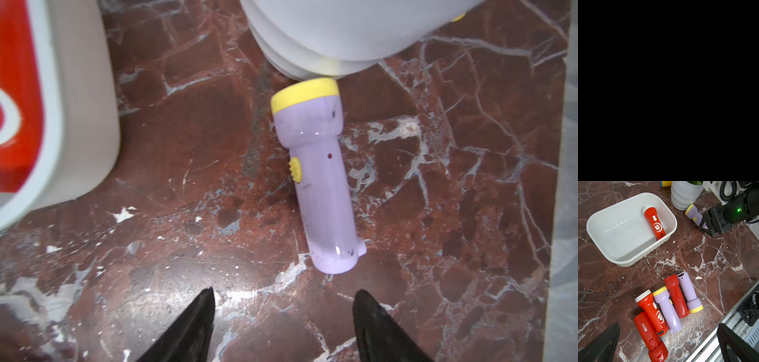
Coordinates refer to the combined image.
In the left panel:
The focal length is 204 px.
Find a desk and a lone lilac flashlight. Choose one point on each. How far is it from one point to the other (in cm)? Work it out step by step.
Desk: pixel (187, 140), depth ≈ 15.2 cm
Lone lilac flashlight: pixel (320, 187), depth ≈ 13.6 cm
Gap across the image ≈ 10.1 cm
Depth gap = 15.2 - 13.6 = 1.6 cm
Distance = sqrt(gap across the image^2 + depth gap^2) = sqrt(10.1^2 + 1.6^2) = 10.2 cm
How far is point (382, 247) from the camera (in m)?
0.182
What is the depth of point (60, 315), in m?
0.145
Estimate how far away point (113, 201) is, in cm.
14.6
